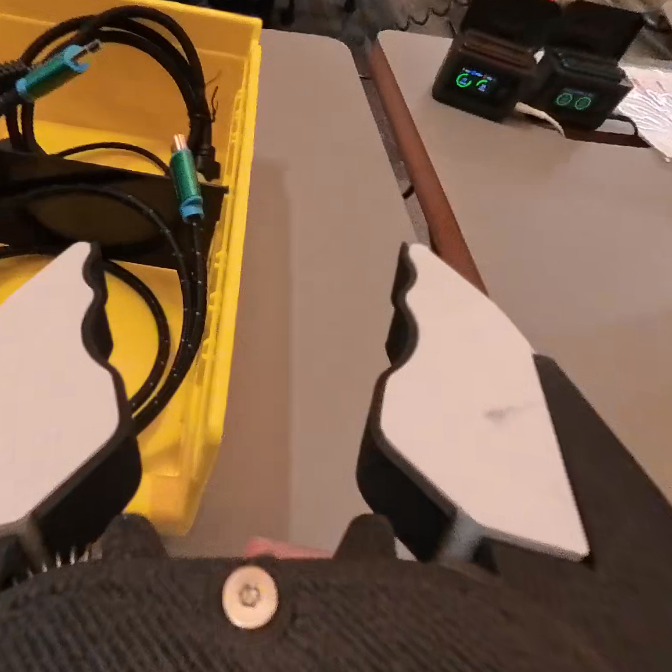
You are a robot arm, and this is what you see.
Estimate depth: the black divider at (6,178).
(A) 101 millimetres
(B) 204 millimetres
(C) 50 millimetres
(B)

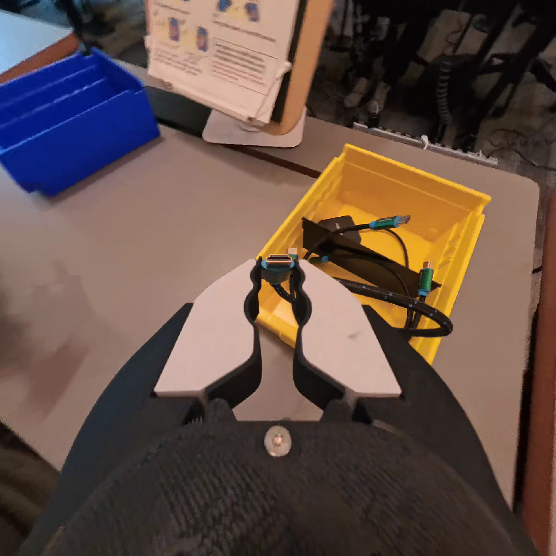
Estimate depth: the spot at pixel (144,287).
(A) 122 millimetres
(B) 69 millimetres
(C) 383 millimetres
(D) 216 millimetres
(C)

